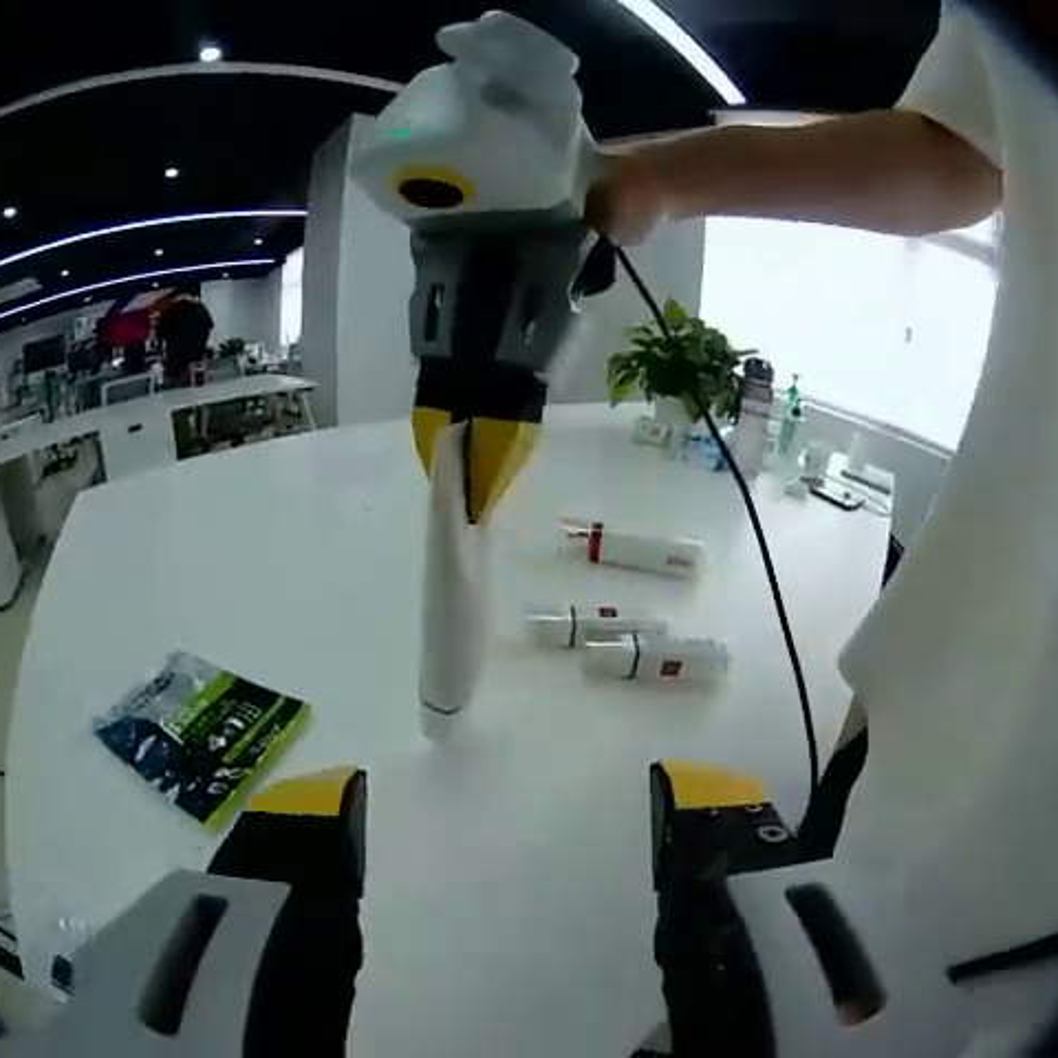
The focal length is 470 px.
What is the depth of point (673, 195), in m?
0.149
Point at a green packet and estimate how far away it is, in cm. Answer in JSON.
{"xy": [197, 732], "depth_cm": 25.5}
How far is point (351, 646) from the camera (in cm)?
36.3
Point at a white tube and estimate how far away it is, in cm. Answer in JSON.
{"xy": [450, 629], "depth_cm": 21.7}
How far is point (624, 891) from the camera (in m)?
0.191
